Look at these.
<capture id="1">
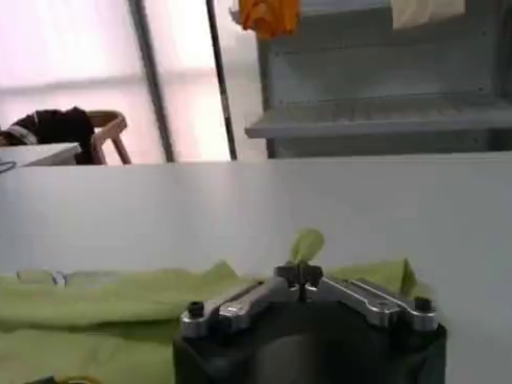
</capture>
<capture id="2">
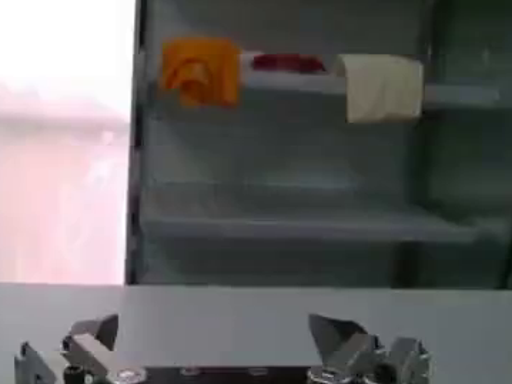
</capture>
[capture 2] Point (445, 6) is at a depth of 63 in.
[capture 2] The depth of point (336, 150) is 63 in.
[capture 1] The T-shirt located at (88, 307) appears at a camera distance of 12 in.
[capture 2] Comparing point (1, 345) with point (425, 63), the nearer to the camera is point (1, 345).
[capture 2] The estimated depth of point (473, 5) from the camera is 63 in.
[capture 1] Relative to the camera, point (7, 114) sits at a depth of 93 in.
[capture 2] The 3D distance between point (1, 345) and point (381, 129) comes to 56 in.
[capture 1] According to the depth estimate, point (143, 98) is 79 in from the camera.
